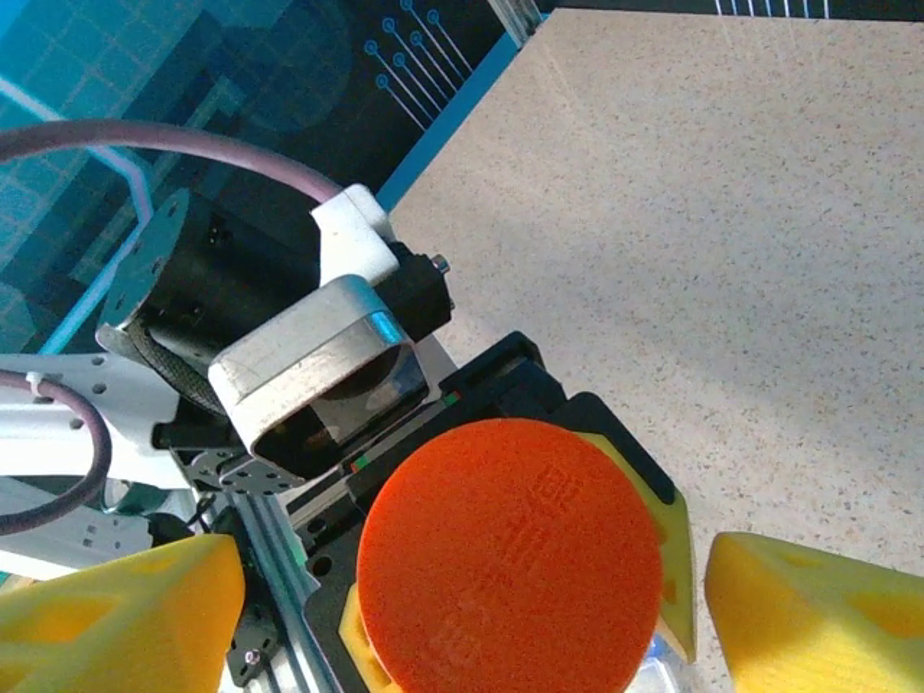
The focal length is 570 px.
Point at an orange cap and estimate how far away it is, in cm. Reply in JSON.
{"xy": [508, 569], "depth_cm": 8.4}
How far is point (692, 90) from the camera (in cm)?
55.4
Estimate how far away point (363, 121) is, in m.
0.770
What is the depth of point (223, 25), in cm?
63.1
